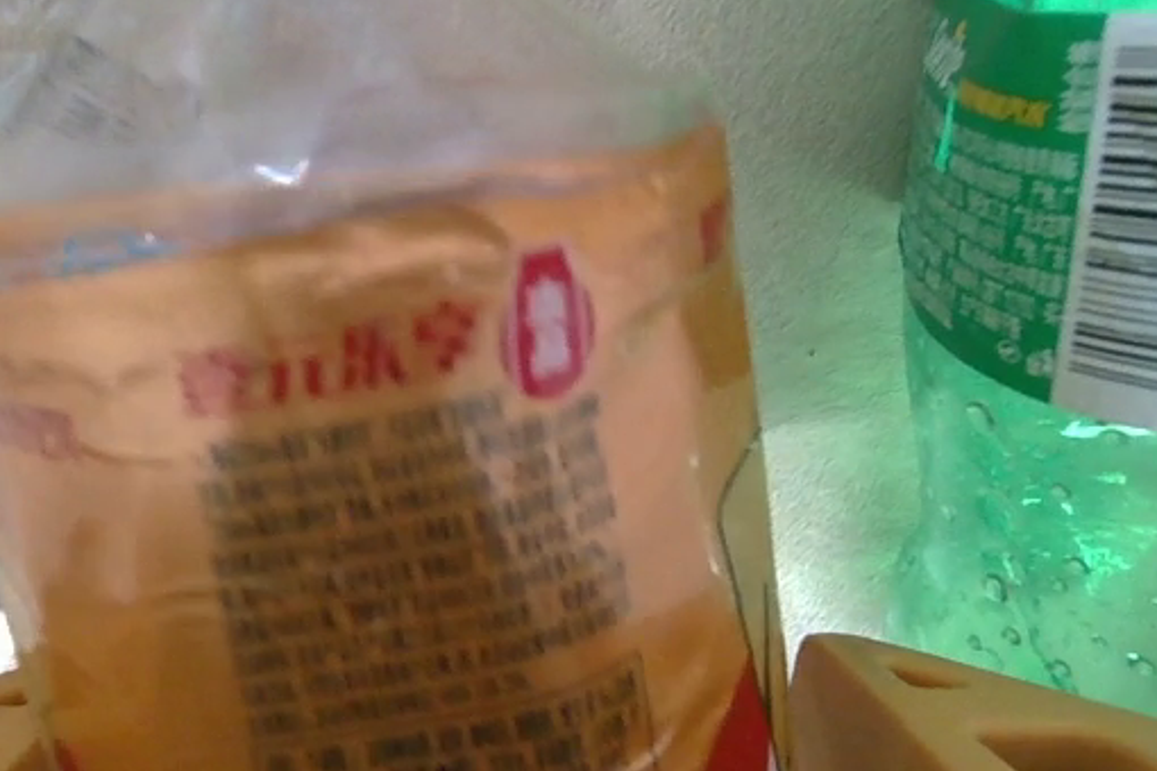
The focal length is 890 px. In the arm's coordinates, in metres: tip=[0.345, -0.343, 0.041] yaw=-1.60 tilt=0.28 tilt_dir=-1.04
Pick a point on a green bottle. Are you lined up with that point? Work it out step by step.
Green bottle: pixel (1056, 273)
Spot straight below the gripper: (423, 578)
Error right in the picture ≈ 0.042 m
Error up in the picture ≈ 0.047 m
Picture right, in the arm's axes = (cos(yaw), sin(yaw)) = (cos(-1.60), sin(-1.60)) = (-0.029, -1.000)
Picture up, in the arm's axes = (-sin(yaw), cos(yaw)) = (1.000, -0.029)
Move = error right × picture right + error up × picture up = 0.042 × (-0.029, -1.000) + 0.047 × (1.000, -0.029) = (0.046, -0.043) m
Goal = tip + move = (0.345, -0.343) + (0.046, -0.043) = (0.391, -0.386) m
Length of the move = √(0.046² + (-0.043)²) = 0.063 m
Lined up (within 0.02 m)? 0.063 ≥ 0.02, so no
